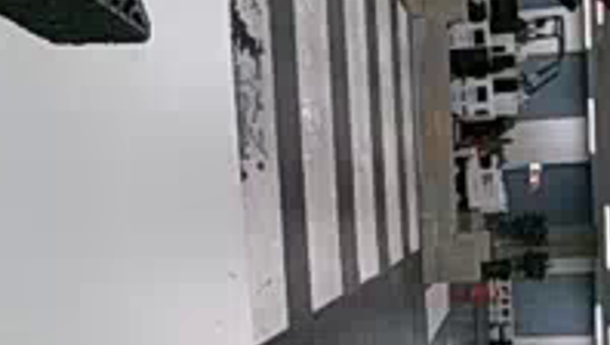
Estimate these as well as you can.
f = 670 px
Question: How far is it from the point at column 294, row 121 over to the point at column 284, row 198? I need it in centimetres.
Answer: 39.1

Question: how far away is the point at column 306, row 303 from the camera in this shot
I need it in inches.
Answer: 121.3

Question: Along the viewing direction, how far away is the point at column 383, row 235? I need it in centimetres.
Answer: 475.4

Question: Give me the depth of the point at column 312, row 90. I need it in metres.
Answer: 3.362

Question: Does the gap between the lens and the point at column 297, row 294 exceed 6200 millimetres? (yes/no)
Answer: No.

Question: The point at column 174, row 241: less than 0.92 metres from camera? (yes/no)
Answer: Yes.

